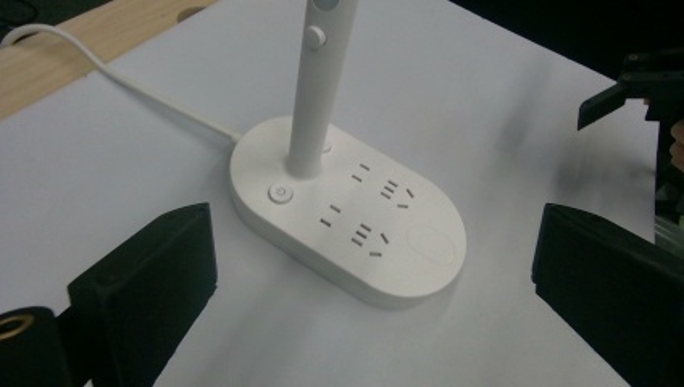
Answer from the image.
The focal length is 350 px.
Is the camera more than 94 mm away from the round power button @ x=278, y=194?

yes

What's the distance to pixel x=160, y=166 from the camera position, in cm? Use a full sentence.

From where the picture was taken, pixel x=160, y=166 is about 26.2 cm away.

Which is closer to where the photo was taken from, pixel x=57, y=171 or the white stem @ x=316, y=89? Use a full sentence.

Comparing pixel x=57, y=171 and the white stem @ x=316, y=89, the smaller distance from the camera belongs to the white stem @ x=316, y=89.

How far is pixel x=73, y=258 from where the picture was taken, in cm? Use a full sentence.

The range from the camera to pixel x=73, y=258 is 21.7 cm.

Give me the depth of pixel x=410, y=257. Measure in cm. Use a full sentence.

Pixel x=410, y=257 sits 22.9 cm from the camera.

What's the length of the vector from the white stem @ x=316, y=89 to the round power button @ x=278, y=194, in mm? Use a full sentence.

The distance separating the white stem @ x=316, y=89 and the round power button @ x=278, y=194 is roughly 82 mm.

